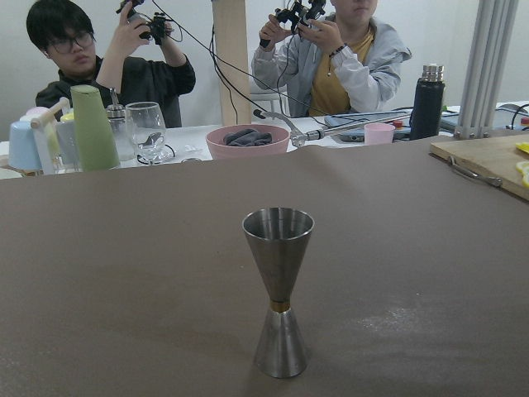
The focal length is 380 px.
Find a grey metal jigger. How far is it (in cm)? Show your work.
Location: (278, 231)
Endpoints: (278, 208), (278, 377)
Size in pixels = 377 - 208 = 169 px
Physical size ≈ 12.4 cm
Depth = focal length × physical size / size in pixels = 380 × 12.4 / 169 = 27.9 cm
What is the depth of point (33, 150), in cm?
76.1
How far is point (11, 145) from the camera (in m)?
0.765
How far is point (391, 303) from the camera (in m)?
0.349
